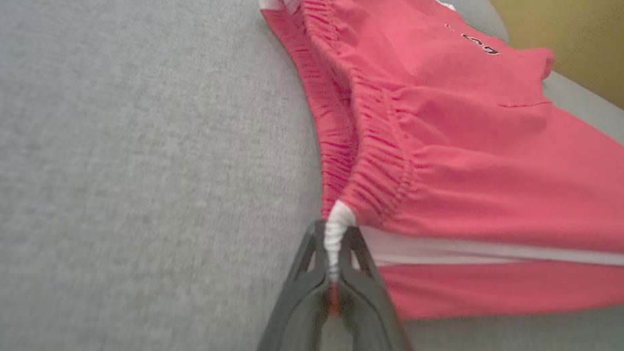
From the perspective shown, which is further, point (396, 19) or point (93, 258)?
point (396, 19)

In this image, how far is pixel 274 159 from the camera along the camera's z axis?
138 mm

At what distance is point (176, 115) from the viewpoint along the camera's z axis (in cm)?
13.5

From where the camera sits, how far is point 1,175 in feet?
0.333

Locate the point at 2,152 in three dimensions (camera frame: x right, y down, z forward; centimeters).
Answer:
(-9.8, -0.7, 10.6)

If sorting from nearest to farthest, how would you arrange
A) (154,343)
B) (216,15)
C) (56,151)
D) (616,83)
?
(154,343)
(56,151)
(216,15)
(616,83)

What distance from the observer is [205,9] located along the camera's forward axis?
187 millimetres

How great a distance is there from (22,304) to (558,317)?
203 millimetres

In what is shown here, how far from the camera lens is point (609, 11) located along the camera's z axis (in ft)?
1.693

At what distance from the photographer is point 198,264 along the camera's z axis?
0.105 m

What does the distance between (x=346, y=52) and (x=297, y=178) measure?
74 millimetres

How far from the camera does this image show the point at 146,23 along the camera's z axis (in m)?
0.163

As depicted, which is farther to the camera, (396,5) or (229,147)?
(396,5)

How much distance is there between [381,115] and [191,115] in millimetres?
77

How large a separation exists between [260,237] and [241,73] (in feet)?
0.282

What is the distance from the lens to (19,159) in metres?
0.106

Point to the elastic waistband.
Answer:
(371, 167)

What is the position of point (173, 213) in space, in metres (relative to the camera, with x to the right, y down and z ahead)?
(-0.046, 0.013, 0.112)
